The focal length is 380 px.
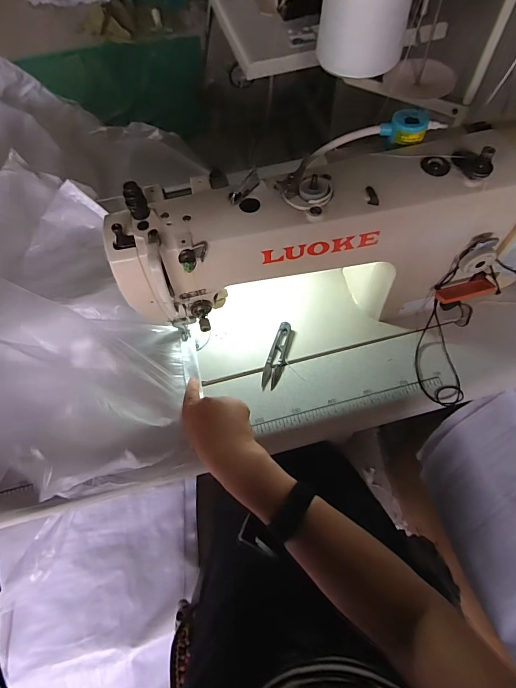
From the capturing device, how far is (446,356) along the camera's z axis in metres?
0.54

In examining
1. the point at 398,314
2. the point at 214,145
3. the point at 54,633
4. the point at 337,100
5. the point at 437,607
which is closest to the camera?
the point at 437,607

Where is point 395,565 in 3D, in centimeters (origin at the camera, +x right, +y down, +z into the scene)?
(12.9, 20.7, 35.7)

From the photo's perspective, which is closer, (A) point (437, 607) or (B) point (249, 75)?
(A) point (437, 607)

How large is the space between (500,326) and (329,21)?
60.2 cm

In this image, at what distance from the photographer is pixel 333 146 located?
45.9cm

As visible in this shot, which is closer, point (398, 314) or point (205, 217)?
point (205, 217)

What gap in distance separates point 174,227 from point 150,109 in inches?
88.41

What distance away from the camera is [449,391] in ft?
1.73

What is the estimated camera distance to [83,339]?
0.47 metres

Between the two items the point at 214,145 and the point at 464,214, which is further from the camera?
the point at 214,145

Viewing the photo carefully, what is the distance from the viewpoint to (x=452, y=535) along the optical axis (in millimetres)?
715

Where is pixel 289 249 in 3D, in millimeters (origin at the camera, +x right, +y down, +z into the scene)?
(33, -98, 396)

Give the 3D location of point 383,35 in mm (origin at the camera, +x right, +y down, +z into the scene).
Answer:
(217, -532, 659)

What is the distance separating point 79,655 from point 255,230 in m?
0.89

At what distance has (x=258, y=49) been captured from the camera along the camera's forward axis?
961 mm

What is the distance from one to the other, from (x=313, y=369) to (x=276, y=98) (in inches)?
72.05

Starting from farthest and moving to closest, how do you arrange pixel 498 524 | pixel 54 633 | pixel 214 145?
pixel 214 145 → pixel 54 633 → pixel 498 524

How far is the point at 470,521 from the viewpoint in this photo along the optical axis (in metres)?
0.68

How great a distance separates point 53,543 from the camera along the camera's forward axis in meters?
0.79

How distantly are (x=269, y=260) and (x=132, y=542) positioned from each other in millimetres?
752

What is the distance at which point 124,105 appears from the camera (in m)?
2.30

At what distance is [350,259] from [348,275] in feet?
0.58
